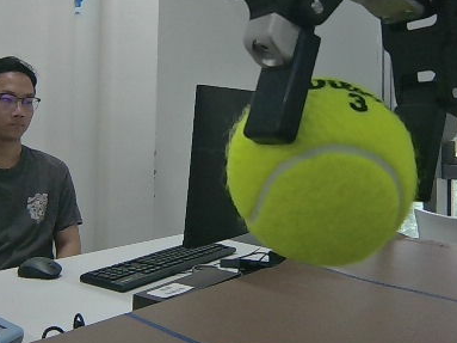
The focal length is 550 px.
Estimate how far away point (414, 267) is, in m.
1.06
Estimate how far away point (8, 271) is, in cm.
134.5
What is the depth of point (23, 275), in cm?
130.0
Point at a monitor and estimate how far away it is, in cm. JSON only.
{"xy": [212, 220], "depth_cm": 110.8}
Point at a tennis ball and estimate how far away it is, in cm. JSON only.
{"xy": [325, 197], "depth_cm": 16.5}
